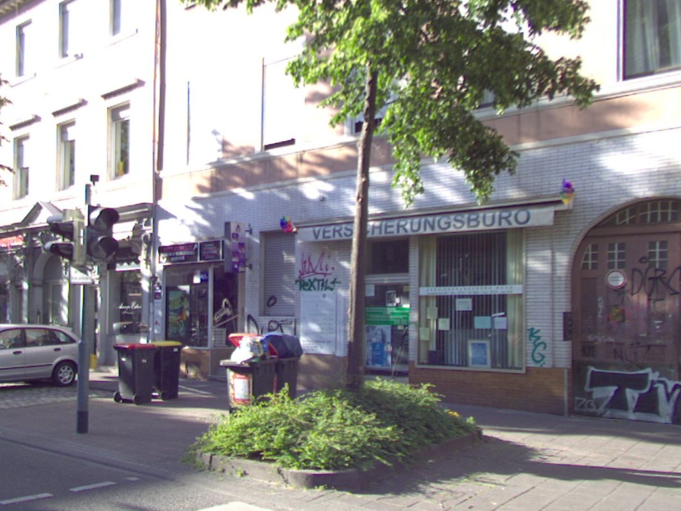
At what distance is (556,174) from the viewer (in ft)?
39.6

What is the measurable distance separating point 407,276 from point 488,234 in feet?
11.9

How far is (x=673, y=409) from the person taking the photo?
441 inches

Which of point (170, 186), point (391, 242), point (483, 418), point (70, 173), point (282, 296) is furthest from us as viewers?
point (70, 173)

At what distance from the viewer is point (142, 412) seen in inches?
425

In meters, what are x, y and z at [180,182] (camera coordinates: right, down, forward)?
(-4.10, -1.84, 16.95)

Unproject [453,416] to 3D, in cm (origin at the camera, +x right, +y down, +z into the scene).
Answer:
(137, 196, 862)

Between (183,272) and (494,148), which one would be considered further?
(183,272)

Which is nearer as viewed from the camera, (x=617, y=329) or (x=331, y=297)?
(x=617, y=329)

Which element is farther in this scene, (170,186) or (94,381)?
(170,186)

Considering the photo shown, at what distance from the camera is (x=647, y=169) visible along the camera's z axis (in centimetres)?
1139

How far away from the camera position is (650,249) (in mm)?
11591

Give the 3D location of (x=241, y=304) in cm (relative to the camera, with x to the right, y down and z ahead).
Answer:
(-256, 122, 1706)

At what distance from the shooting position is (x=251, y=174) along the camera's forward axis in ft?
51.5

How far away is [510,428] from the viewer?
1047 cm

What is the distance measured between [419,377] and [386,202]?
11.1ft

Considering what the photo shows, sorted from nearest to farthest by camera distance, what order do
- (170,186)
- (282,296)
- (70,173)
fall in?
(282,296) < (170,186) < (70,173)

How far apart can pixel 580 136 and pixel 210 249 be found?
26.9 ft

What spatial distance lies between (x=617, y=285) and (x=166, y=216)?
10.5 metres

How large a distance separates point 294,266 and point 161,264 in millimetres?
3927

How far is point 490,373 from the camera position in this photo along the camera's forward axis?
12.3m

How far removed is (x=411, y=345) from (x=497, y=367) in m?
1.57

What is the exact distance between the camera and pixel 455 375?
41.7 ft
